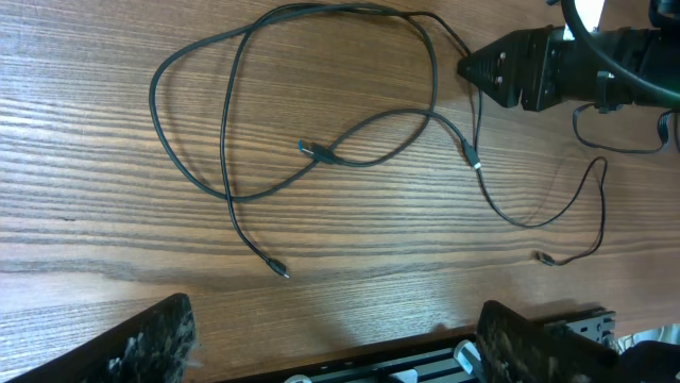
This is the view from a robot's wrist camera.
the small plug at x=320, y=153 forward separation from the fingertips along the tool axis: 24 cm.
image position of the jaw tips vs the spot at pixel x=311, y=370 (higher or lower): Higher.
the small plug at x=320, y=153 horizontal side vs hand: Left.
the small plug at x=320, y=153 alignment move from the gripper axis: Left: 2 cm; down: 4 cm.
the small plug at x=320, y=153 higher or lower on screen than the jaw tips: Higher.
